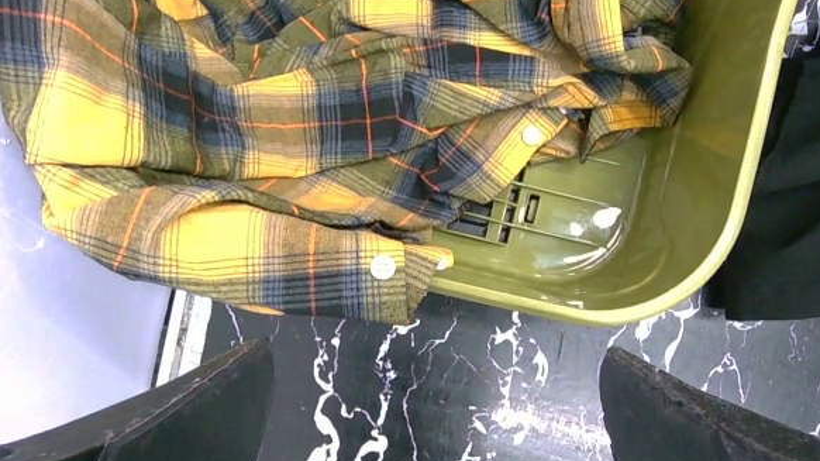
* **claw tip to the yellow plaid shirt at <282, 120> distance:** 30cm.
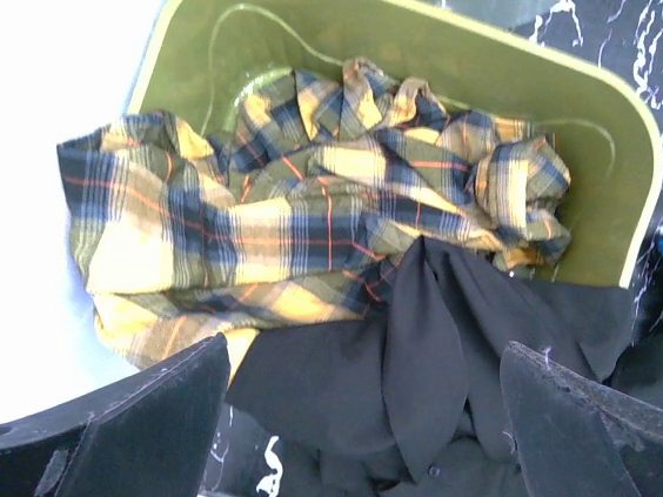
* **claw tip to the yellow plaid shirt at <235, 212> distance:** 31cm.
